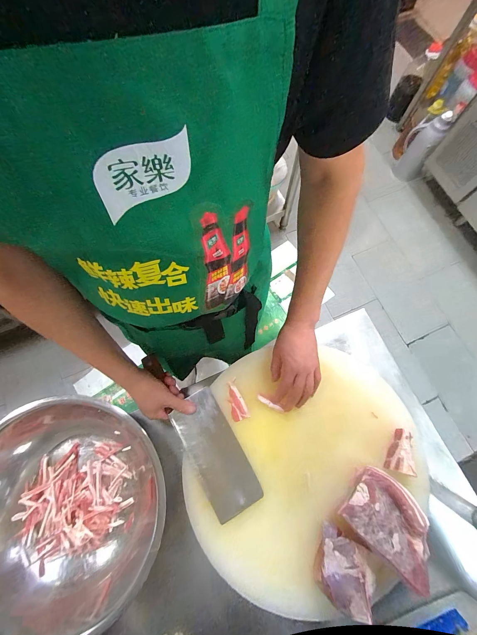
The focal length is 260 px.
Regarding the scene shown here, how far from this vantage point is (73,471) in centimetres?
55.1

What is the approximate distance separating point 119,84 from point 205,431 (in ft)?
1.677

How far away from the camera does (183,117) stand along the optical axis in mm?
176

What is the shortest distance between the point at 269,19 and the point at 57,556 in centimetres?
84.5

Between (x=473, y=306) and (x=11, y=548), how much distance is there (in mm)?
2156

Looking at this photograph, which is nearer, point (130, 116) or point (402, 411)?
point (130, 116)

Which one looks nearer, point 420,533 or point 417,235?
point 420,533

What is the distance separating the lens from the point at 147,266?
27.7 centimetres

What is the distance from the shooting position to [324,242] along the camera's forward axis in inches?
15.77

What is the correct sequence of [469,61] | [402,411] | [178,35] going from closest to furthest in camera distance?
[178,35] → [402,411] → [469,61]

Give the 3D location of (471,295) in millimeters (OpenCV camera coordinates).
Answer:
(1405, -134, 1566)

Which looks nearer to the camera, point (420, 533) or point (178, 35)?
point (178, 35)

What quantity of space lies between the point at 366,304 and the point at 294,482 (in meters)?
1.262

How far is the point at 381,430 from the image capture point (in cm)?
51.0

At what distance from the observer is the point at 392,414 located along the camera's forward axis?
513mm

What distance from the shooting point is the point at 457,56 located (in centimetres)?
156.7

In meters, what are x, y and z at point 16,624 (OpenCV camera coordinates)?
(-0.372, 0.514, 0.435)

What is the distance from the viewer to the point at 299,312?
0.472 m

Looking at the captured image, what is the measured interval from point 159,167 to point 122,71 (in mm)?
55

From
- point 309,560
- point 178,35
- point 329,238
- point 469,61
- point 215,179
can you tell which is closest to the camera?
point 178,35

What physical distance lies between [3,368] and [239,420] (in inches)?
66.10

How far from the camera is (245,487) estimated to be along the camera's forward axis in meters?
0.484

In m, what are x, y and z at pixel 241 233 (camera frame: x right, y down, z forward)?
(0.004, -0.098, 0.304)
